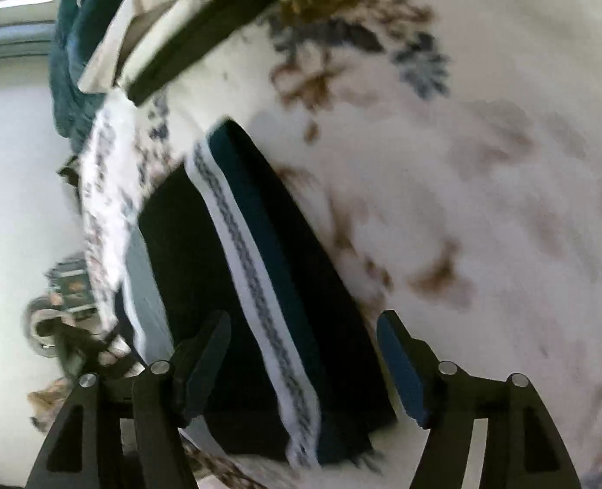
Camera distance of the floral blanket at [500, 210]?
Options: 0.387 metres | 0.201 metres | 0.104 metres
0.104 metres
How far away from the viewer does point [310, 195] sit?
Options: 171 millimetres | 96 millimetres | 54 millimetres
171 millimetres
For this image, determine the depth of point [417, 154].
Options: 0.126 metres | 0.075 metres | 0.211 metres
0.126 metres
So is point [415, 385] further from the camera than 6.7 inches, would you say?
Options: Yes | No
No
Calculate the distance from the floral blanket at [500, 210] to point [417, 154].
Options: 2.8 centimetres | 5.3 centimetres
5.3 centimetres
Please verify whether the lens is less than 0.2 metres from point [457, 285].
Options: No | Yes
Yes
